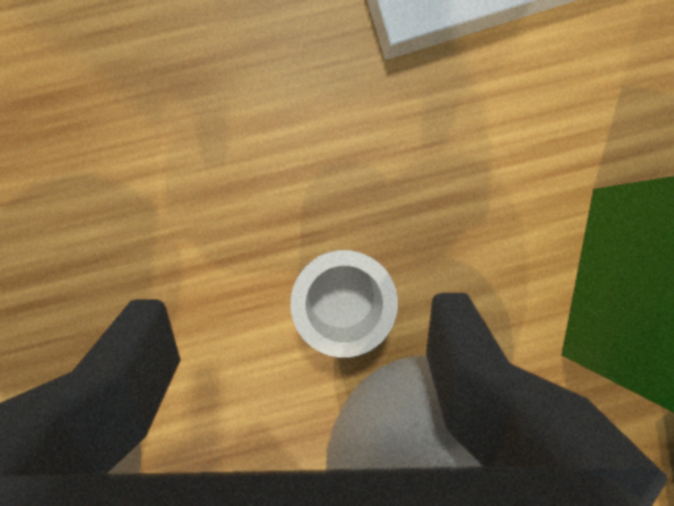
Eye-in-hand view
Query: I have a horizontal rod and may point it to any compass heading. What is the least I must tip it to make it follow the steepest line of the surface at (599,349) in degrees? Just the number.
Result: 90
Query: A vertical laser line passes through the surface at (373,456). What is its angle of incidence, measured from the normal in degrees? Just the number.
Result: 50
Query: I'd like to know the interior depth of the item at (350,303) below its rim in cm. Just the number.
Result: 1.9
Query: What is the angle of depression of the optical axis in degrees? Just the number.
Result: 86
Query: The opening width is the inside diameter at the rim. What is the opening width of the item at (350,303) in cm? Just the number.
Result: 2.5
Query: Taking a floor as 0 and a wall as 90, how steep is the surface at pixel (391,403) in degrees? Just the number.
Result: 64
